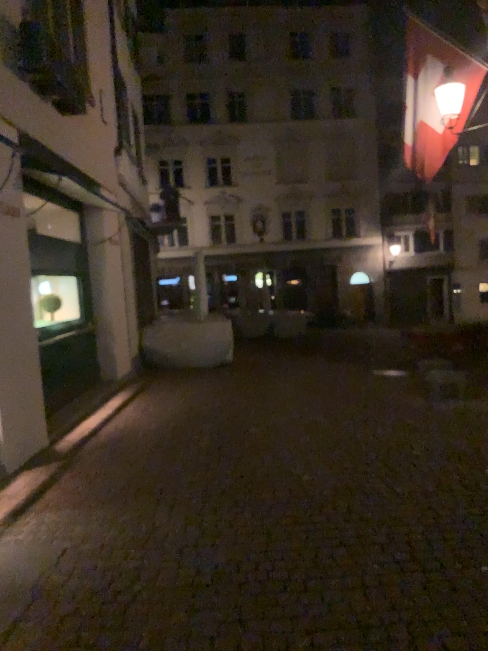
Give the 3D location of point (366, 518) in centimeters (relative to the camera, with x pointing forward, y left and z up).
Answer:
(346, -77, -126)

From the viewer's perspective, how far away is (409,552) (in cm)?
301

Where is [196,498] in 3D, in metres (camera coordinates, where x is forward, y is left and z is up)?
(3.94, 0.34, -1.29)

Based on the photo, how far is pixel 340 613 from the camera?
2502mm

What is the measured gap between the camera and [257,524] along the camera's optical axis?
3477 millimetres

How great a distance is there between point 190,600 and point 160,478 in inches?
68.9

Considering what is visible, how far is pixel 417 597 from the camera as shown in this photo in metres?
2.58

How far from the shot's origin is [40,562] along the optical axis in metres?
3.06

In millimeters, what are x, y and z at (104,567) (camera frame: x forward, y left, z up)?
(2992, 755, -1353)

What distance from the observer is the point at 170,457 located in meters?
4.87

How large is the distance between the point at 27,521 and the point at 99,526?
1.63 feet

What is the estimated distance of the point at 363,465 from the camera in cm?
448

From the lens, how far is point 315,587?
2.71 m

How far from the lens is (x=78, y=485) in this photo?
4.20 metres
